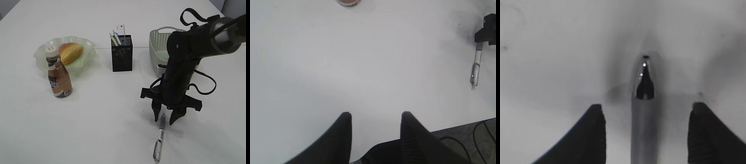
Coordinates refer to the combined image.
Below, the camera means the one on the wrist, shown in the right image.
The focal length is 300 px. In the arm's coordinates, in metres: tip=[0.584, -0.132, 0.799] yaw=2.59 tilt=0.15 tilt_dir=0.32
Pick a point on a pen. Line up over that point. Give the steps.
Pen: pixel (644, 123)
Spot straight below the gripper: (645, 112)
Error right in the picture: about 0.000 m
Error up in the picture: about -0.004 m
Picture right, in the arm's axes = (cos(yaw), sin(yaw)) = (cos(2.59), sin(2.59)) = (-0.852, 0.524)
Picture up, in the arm's axes = (-sin(yaw), cos(yaw)) = (-0.524, -0.852)
Move = error right * picture right + error up * picture up = 0.000 * (-0.852, 0.524) + (-0.004) * (-0.524, -0.852) = (0.002, 0.003) m
New position = tip + move = (0.584, -0.132) + (0.002, 0.003) = (0.586, -0.129) m
Distance to move = sqrt(0.002^2 + 0.003^2) = 0.004 m
Lined up already (within 0.02 m)? 0.004 < 0.02, so yes
